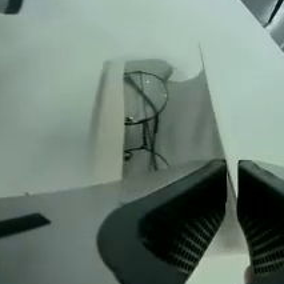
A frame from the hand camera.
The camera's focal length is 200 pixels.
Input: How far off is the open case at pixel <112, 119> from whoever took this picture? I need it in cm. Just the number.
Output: 18.0
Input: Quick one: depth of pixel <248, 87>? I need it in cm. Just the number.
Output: 24.2
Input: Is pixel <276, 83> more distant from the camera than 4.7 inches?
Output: yep
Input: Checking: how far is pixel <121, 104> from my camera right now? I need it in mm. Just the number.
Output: 188
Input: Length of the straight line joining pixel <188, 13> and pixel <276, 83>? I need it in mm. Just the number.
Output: 189
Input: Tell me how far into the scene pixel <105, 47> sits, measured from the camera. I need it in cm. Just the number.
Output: 21.7
